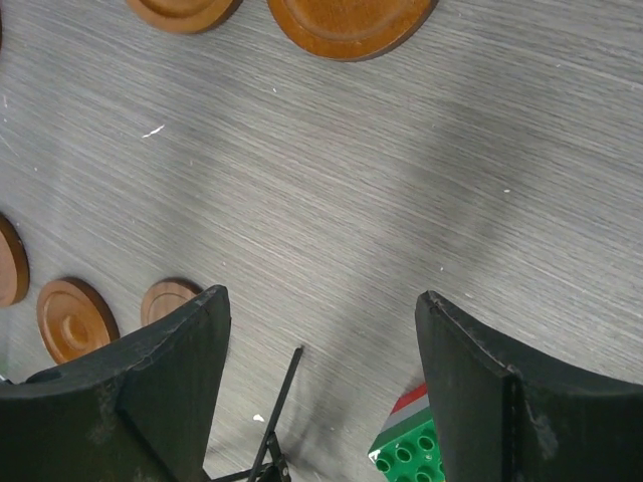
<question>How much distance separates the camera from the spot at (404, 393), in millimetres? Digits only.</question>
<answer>288</answer>
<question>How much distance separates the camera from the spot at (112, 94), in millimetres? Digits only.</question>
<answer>344</answer>
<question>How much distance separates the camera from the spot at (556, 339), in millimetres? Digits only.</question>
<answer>236</answer>
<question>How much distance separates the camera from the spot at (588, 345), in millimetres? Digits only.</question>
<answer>229</answer>
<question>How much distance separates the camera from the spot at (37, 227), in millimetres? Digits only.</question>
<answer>431</answer>
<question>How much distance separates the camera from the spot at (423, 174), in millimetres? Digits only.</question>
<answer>249</answer>
